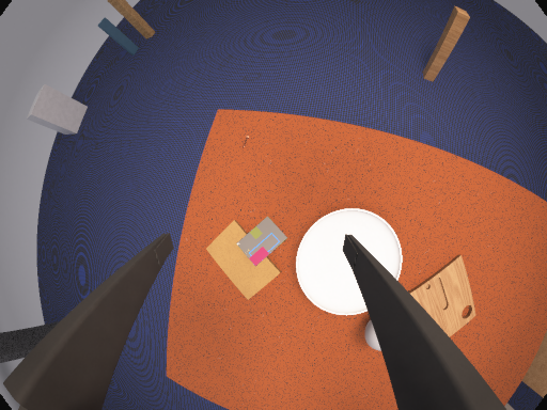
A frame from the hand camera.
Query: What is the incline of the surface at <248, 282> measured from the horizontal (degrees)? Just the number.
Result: 0
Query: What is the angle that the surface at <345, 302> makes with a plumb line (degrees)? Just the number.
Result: 72
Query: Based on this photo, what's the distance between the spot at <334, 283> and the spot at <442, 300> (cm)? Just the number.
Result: 22
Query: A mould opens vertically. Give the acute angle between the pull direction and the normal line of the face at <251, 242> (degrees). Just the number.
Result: 12
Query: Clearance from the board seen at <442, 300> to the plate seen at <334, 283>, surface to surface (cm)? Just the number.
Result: 3
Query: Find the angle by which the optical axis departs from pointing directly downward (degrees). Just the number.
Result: 14
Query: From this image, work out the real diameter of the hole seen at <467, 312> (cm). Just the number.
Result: 3
